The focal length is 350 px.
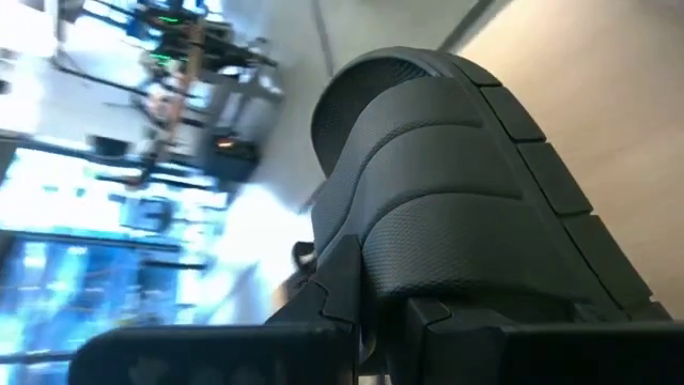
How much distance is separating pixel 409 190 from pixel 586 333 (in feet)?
0.184

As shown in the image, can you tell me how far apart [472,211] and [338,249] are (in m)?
0.036

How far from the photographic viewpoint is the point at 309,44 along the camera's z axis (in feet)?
9.158

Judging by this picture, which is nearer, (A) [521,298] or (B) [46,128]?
(A) [521,298]

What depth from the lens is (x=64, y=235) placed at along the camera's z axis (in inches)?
142.11

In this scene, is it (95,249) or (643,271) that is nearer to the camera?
(643,271)

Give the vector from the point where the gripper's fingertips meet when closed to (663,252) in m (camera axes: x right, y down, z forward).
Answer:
(0.222, 0.025, 0.137)

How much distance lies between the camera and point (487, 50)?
411 millimetres

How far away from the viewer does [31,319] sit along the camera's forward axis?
11.108ft

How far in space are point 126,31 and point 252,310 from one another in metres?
3.031

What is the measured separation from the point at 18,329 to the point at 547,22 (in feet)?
15.441

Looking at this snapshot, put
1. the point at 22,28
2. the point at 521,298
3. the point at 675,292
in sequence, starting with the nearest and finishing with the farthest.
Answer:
the point at 521,298
the point at 675,292
the point at 22,28

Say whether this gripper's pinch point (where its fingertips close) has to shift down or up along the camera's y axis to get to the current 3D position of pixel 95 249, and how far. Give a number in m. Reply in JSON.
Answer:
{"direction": "down", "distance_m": 0.602}

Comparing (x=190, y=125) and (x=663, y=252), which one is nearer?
(x=663, y=252)

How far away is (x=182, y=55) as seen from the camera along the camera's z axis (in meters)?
3.030

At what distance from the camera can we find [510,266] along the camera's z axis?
0.244ft

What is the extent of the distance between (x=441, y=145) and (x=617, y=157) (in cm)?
27.1

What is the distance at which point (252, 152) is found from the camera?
3.344m

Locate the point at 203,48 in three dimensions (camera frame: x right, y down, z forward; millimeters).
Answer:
(-1235, -1305, 3129)

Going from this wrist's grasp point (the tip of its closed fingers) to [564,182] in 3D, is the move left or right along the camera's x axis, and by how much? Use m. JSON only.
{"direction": "right", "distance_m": 0.053}

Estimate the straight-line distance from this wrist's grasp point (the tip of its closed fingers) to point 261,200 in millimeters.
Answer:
3038

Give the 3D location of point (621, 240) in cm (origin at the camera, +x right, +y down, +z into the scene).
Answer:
(22.0, 3.7, 26.7)

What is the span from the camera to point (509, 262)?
0.245ft

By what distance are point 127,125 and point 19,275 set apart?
1.815 metres

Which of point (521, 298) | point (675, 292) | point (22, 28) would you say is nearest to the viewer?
point (521, 298)

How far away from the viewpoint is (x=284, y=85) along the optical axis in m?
3.089

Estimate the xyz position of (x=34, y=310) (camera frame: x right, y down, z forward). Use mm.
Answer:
(-3031, 1177, 3412)
